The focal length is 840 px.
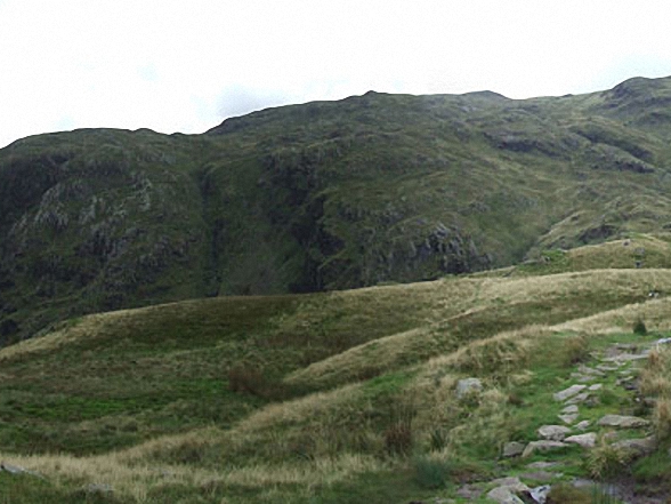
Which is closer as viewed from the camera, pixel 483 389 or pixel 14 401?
pixel 483 389

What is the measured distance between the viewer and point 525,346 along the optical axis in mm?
25944

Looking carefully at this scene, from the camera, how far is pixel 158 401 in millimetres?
36824

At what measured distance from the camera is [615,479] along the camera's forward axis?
13421 millimetres

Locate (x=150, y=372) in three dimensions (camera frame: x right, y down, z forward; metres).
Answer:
(-9.56, 6.25, 43.34)

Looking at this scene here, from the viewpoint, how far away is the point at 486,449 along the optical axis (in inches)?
658

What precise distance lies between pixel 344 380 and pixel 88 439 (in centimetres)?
986

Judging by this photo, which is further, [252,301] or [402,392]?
[252,301]

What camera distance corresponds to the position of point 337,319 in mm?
52152

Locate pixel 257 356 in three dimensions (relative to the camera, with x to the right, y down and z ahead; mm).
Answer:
(-4198, 5674, 45334)

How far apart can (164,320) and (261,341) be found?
936 centimetres

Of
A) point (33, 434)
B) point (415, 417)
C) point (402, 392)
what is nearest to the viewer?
point (415, 417)

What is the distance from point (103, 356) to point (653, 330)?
31464 mm

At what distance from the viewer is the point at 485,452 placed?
16.6 meters

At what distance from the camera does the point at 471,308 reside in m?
47.6

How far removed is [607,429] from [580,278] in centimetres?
3882

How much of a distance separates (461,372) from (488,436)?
7.71 m

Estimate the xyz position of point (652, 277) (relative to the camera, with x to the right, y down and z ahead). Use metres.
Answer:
(20.01, 1.64, 52.59)

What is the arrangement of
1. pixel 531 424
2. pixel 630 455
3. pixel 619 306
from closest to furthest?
pixel 630 455 < pixel 531 424 < pixel 619 306

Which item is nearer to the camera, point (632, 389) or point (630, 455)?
point (630, 455)

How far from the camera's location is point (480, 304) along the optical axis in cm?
4801

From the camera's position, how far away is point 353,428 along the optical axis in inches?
870

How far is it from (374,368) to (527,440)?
16.8 meters
